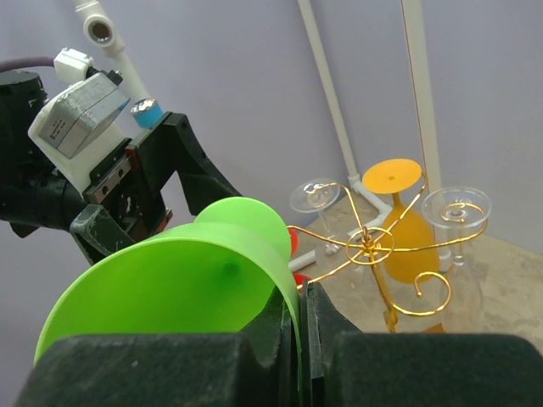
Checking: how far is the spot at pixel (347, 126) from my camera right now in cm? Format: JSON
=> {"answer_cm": 94.2}
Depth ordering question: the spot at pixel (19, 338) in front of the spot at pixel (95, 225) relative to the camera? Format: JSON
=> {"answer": false}
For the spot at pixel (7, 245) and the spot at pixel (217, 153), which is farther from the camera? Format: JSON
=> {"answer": "spot at pixel (217, 153)"}
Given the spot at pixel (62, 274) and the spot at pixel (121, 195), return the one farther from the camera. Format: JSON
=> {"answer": "spot at pixel (62, 274)"}
